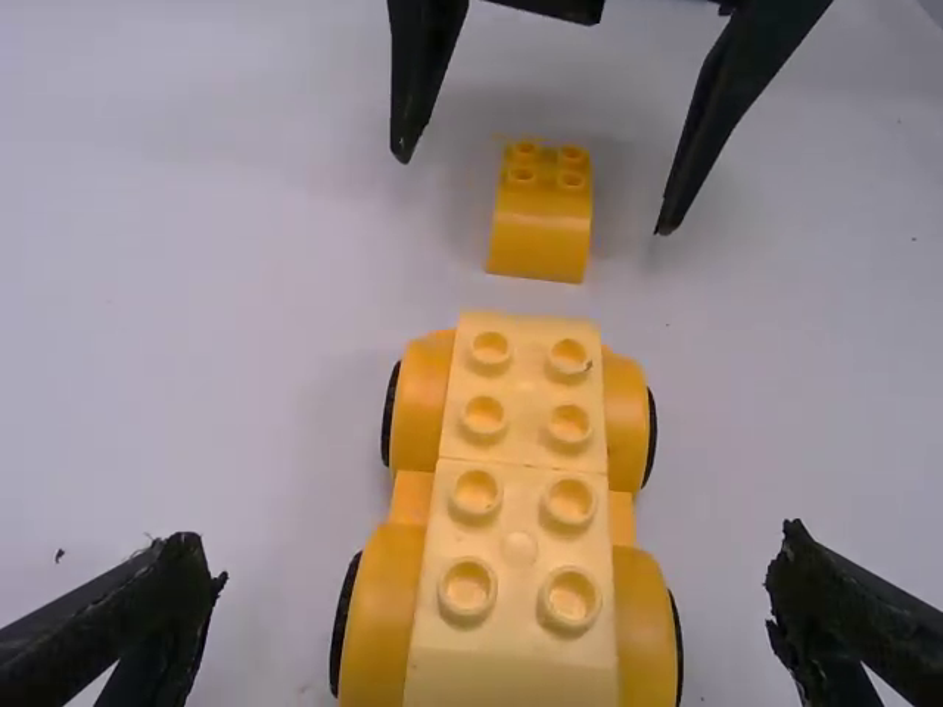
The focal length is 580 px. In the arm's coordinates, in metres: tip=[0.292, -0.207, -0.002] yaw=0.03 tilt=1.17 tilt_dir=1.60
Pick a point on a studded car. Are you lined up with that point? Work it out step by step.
Studded car: at (519, 530)
Going straight down, the gripper lands at: (487, 571)
Offset right in the picture ≈ 0.006 m
Offset up in the picture ≈ 0.008 m
Picture right, in the arm's axes = (cos(yaw), sin(yaw)) = (cos(0.03), sin(0.03)) = (1.000, 0.030)
Picture up, in the arm's axes = (-sin(yaw), cos(yaw)) = (-0.030, 1.000)
Move = offset right · picture right + offset up · picture up = 0.006 · (1.000, 0.030) + 0.008 · (-0.030, 1.000) = (0.006, 0.008) m
Target = tip + move = (0.292, -0.207) + (0.006, 0.008) = (0.298, -0.199) m
Length of the move = √(0.006² + 0.008²) = 0.010 m
Lined up (within 0.02 m)? 0.010 < 0.02, so yes
